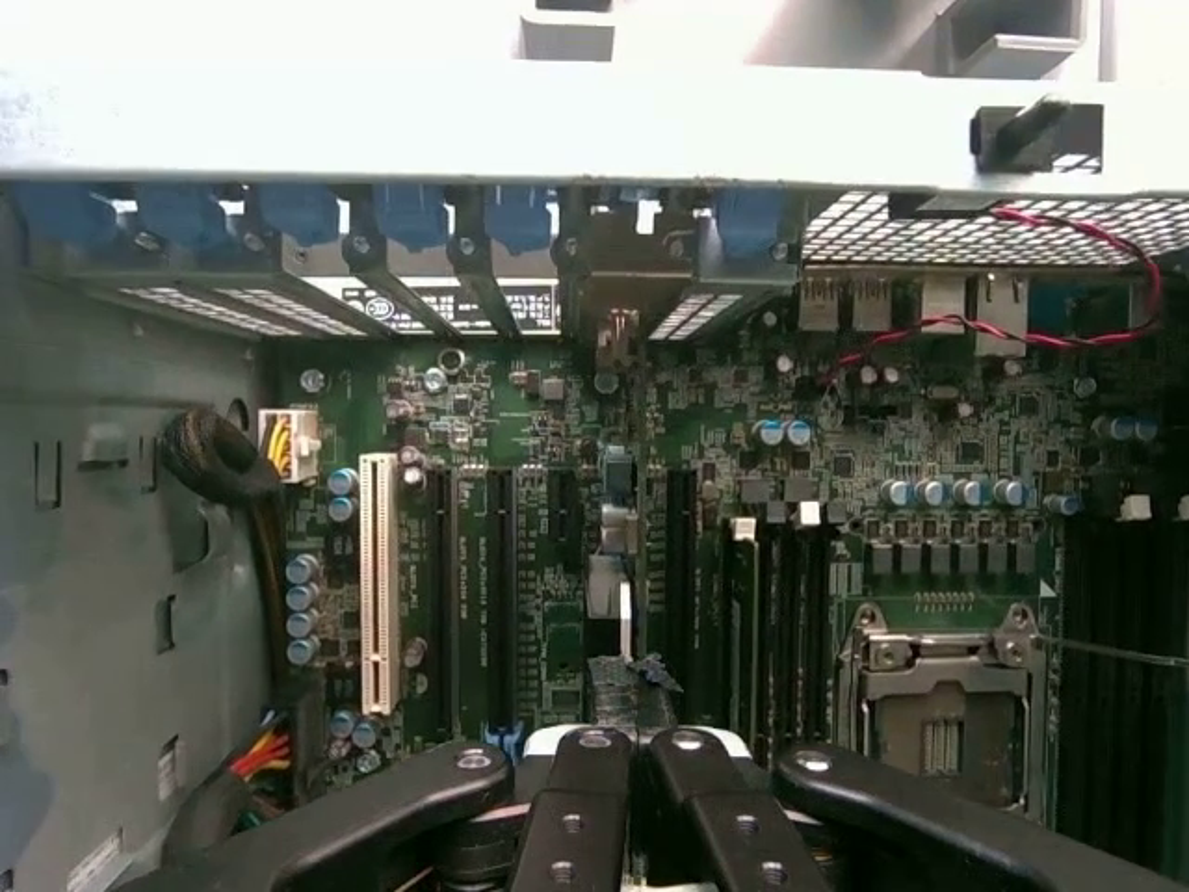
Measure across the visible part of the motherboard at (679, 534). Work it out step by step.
Actual size ≈ 27.3 cm
Endpoints: (288, 516), (1062, 553)
Size in the image = √((1062 − 288)² + (553 − 516)²) = 775 px
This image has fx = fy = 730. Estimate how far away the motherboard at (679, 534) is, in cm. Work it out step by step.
Distance from the camera = focal length × actual size / size in the image = 730 × 27.3 / 775 = 25.7 cm
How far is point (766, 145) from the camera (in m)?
0.102
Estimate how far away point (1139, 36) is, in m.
0.275
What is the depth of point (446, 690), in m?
0.251
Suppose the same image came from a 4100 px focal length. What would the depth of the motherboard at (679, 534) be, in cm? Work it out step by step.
Distance from the camera = focal length × actual size / size in the image = 4100 × 27.3 / 775 = 144.4 cm
